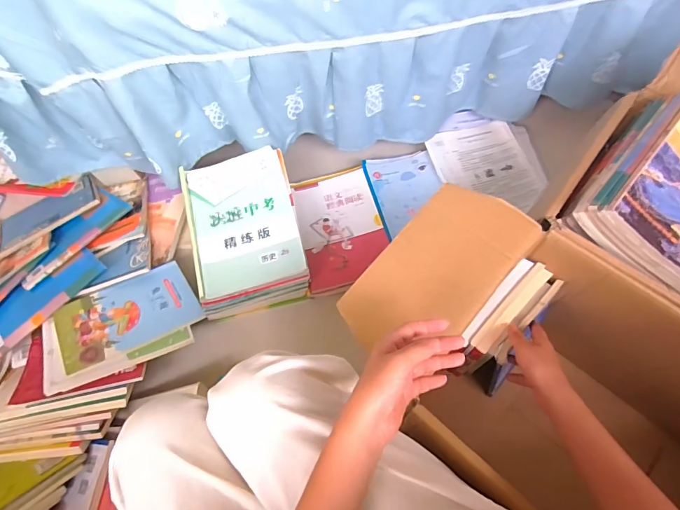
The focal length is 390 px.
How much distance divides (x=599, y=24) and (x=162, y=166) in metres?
0.90

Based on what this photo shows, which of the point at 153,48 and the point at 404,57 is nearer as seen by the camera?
the point at 153,48

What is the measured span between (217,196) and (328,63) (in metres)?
0.34

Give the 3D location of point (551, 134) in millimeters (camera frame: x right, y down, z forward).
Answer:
(507, -290, 940)

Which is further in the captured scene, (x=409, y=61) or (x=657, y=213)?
(x=409, y=61)

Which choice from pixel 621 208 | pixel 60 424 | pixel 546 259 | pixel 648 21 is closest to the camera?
pixel 621 208

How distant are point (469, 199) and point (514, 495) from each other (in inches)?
14.11

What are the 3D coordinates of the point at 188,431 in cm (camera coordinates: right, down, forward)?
(-14.7, 17.1, 38.1)

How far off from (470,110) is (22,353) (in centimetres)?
108.3

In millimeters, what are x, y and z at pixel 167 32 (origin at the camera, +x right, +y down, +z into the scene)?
(-265, -341, 601)

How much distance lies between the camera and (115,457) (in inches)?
15.28

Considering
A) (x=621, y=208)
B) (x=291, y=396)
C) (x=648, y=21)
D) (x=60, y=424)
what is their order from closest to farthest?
(x=291, y=396)
(x=621, y=208)
(x=60, y=424)
(x=648, y=21)

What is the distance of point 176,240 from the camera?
2.904 ft

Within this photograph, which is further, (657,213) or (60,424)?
(60,424)

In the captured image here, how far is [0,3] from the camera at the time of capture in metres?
0.57

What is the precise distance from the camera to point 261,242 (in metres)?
0.76

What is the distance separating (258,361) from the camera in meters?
0.41

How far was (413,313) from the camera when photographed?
495mm

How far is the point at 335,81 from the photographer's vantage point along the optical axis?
0.76m

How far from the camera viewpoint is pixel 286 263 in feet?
2.39

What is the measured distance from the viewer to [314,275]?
2.727ft

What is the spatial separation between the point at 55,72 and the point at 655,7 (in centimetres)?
110.1

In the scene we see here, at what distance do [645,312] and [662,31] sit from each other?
0.64 metres
